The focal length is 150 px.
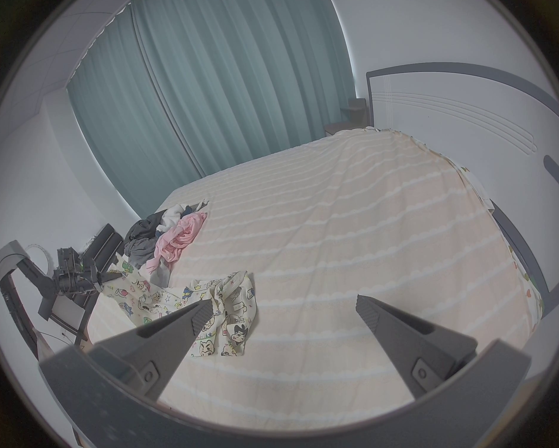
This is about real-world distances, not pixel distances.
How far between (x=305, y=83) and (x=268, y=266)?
151.3 cm

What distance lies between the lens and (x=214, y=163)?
60.11 inches

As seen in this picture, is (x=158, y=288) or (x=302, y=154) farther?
(x=302, y=154)

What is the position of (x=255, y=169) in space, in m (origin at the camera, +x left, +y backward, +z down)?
(0.163, -1.018, -0.372)

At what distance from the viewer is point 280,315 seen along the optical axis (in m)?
0.30

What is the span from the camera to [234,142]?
4.535ft

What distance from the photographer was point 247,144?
1399 mm

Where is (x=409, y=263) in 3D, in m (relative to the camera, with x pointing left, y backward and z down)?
(-0.276, -0.258, 0.084)

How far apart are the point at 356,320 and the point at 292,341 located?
0.13 meters

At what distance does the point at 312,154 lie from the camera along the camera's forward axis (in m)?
0.89

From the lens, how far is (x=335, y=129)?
1.20 metres

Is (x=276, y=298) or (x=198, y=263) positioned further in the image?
(x=198, y=263)

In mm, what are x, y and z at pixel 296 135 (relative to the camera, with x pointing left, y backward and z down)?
(-166, -1360, -860)

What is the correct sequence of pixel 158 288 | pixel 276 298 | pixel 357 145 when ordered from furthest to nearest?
pixel 357 145 > pixel 158 288 > pixel 276 298

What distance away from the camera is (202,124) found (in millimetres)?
1232

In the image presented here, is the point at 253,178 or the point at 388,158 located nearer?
the point at 388,158

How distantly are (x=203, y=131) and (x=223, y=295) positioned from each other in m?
1.57

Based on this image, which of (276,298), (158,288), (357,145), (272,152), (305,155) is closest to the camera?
(276,298)

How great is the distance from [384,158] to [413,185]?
187mm

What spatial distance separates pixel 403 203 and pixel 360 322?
30.8 centimetres

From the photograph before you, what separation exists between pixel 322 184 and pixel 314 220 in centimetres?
19.9

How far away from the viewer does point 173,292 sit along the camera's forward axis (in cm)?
41.3

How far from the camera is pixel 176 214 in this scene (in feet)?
2.25
